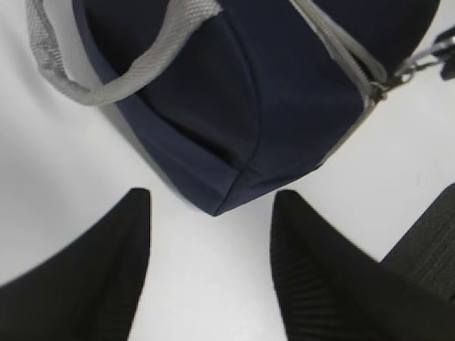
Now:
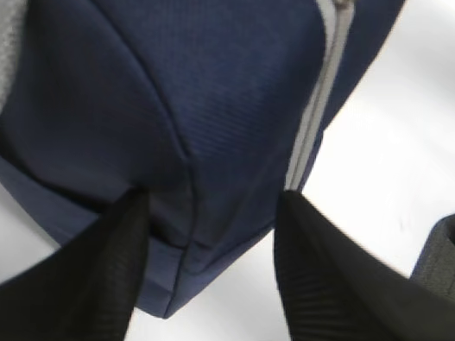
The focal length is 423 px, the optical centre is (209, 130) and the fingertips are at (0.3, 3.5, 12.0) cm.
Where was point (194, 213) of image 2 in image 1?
[253, 154]
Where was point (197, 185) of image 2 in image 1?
[260, 142]
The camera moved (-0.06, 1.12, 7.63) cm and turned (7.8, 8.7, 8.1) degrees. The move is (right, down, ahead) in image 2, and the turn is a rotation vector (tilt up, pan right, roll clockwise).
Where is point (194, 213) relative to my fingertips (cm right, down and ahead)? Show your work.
In image 1: (253, 154)
Lens distortion: small
With the camera's turn undone = (253, 154) rotated by (-7.8, -8.7, -8.1) degrees = (196, 210)
Parallax in y = 210 − 213 = -3 px, too small to triangulate
Depth by eye ≈ 11.2 cm
Right of the camera = (x − centre x) × depth ÷ focal length = (194 − 209) × 11.2 ÷ 423 = -0.4 cm
Down from the camera = (y − centre y) × depth ÷ focal length = (213 − 130) × 11.2 ÷ 423 = 2.2 cm
From the fingertips = (right, down, depth) − fingertips = (-0.4, 2.2, 11.2) − (0.3, 3.5, 12.0) = (-0.7, -1.3, -0.8) cm
Between the fingers? maybe
